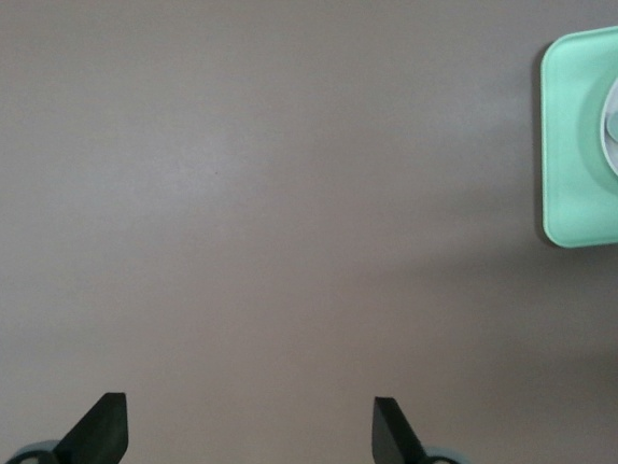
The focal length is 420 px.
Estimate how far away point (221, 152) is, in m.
0.58
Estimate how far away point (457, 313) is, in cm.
58.7
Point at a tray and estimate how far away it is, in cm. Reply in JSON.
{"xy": [576, 139], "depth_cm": 53.0}
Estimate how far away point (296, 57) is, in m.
0.55
